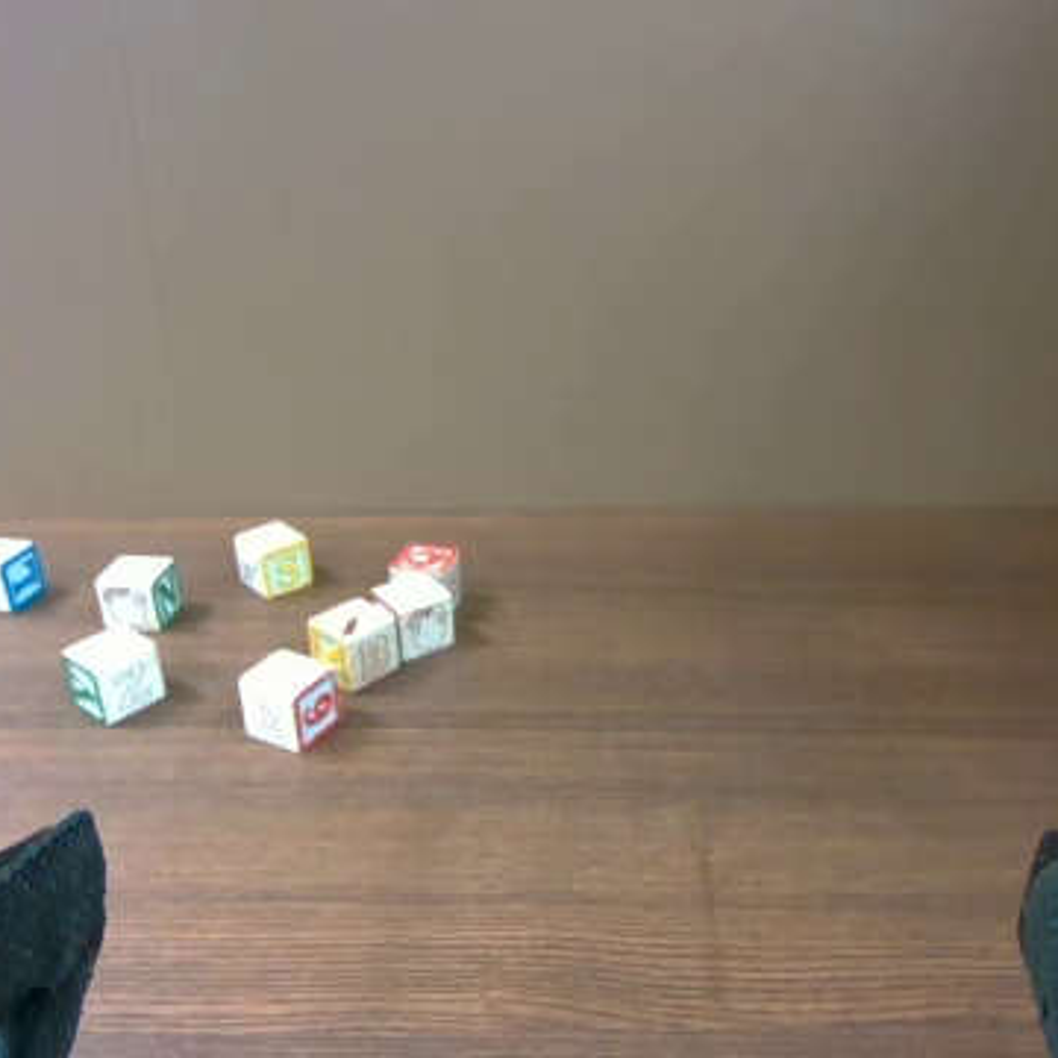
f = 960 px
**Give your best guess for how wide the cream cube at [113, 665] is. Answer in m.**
0.042 m

